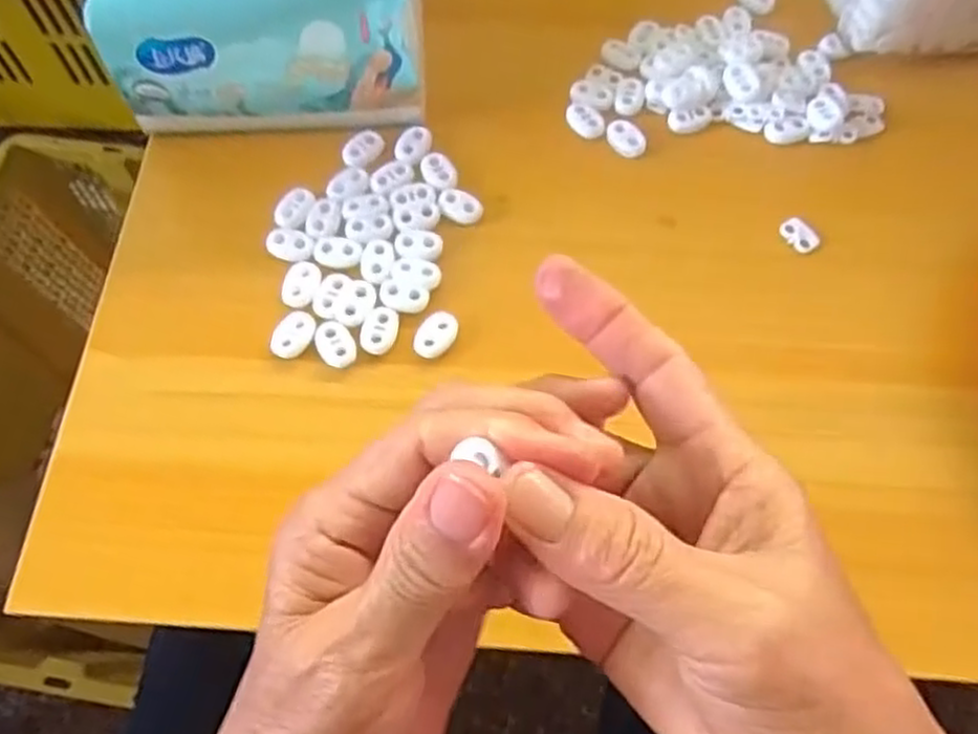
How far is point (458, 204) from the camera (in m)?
0.37
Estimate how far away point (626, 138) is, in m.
0.39
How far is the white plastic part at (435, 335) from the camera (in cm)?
34.3
